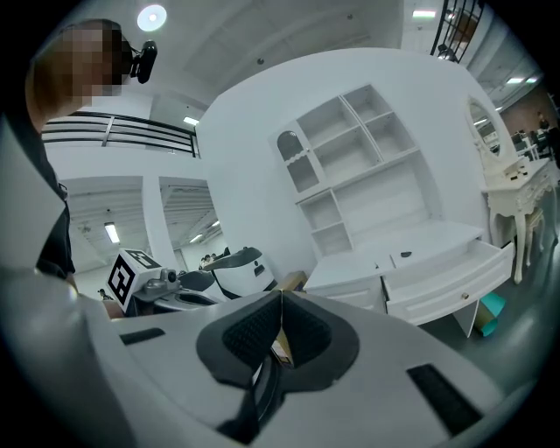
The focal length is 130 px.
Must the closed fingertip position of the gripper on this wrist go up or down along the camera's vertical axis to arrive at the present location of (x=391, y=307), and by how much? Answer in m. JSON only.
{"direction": "down", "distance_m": 0.231}

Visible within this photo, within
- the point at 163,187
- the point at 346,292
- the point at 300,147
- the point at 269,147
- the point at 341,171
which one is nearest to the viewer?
the point at 346,292

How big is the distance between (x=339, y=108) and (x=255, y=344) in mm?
1431

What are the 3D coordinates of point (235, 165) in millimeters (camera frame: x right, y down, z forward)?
(-603, -805, 1642)

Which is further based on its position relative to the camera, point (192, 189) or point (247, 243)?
point (192, 189)

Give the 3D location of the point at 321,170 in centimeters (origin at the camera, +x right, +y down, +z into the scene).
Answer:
(29.6, -40.0, 89.2)

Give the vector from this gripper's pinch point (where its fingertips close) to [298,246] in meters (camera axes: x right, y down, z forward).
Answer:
(0.194, 0.161, 1.233)

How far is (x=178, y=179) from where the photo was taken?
64.49 inches

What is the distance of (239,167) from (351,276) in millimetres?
1697

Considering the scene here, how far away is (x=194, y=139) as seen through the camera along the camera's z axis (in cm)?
220.0

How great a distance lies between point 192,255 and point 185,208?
138.67 inches

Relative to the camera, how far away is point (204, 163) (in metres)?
2.021

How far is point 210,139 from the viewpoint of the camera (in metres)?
1.882

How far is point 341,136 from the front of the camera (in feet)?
2.671

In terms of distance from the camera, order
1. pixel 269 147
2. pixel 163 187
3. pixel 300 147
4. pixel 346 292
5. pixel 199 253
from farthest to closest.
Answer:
1. pixel 199 253
2. pixel 163 187
3. pixel 269 147
4. pixel 300 147
5. pixel 346 292

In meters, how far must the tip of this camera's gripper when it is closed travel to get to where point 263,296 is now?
0.012

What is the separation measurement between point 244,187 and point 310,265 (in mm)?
1206

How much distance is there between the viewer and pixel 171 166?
152.0cm

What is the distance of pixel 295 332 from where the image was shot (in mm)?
78

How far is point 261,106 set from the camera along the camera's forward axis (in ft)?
4.361

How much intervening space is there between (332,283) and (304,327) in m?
0.646

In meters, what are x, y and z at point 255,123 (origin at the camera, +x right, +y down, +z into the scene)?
(-0.308, -1.271, 1.400)

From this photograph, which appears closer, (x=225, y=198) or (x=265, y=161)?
(x=265, y=161)

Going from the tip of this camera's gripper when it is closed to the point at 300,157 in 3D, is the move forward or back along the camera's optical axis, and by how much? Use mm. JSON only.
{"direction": "forward", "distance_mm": 839}

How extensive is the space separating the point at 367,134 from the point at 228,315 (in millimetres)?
1129

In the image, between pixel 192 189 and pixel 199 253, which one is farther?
pixel 199 253

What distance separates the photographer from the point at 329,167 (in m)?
1.086
